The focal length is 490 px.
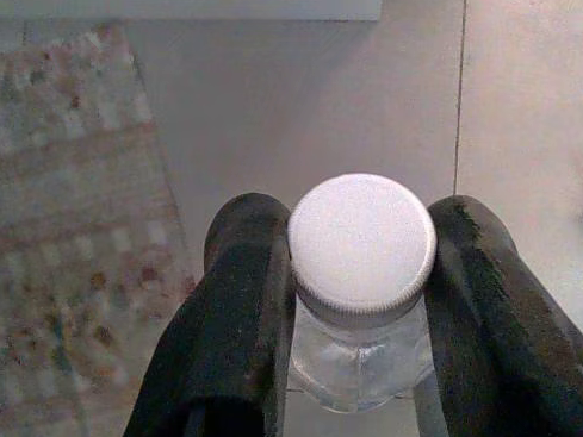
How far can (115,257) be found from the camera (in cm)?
68.5

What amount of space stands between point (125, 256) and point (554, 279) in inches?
22.27

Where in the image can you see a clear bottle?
[361, 335]

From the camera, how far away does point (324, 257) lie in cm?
8.4

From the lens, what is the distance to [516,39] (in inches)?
22.70

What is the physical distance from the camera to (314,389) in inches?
4.79

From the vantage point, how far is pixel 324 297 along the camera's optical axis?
0.08 m

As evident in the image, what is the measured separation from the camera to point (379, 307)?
8.1 cm

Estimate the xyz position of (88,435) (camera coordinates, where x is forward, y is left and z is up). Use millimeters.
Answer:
(722, 288, -309)

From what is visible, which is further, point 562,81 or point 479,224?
point 562,81

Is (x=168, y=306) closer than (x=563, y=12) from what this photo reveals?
No

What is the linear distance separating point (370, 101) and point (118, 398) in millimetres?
537

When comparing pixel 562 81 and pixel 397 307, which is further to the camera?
pixel 562 81

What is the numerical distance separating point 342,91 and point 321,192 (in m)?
0.55

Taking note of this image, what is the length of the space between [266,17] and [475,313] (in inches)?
23.54

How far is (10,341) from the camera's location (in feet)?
2.35

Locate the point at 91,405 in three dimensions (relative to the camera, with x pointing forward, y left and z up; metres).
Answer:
(0.716, 0.283, -0.265)

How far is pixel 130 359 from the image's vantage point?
70.0 centimetres

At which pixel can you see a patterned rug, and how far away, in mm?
(35, 228), 692 mm
